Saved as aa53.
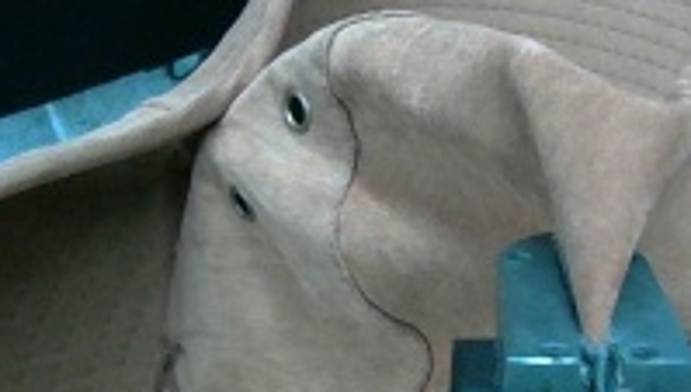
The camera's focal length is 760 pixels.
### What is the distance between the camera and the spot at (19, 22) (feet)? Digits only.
4.4

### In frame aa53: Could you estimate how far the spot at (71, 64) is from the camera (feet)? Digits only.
4.8

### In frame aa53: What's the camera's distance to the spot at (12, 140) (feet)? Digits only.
5.0

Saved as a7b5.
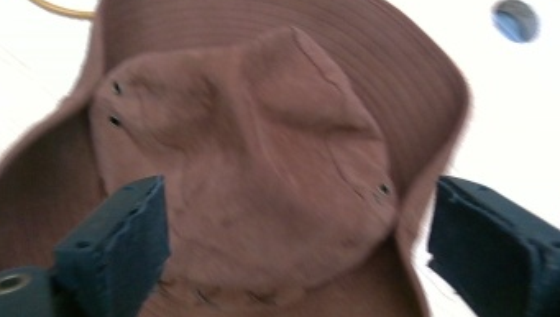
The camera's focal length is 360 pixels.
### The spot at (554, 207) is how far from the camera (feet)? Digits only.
1.1

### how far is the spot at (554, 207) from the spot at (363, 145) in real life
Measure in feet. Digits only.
0.7

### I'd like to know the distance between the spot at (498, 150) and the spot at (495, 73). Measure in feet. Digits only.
0.3

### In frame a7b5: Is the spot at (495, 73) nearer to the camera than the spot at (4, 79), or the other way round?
spot at (4, 79)

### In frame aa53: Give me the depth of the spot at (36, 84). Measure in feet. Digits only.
4.8

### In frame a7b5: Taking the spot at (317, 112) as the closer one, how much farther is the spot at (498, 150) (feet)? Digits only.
0.3

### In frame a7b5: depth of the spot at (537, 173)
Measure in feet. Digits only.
1.1

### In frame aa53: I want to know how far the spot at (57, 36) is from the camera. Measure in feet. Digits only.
4.6

